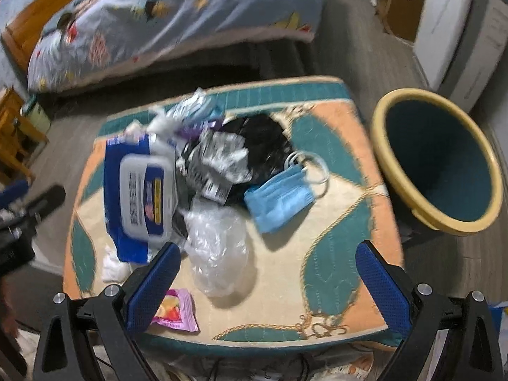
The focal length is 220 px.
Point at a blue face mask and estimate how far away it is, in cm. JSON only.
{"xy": [273, 203], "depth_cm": 22.1}
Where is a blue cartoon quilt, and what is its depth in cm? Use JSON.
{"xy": [261, 3], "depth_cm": 31.5}
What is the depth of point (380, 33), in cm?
93.7
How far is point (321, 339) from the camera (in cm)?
17.6
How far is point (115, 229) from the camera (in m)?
0.199
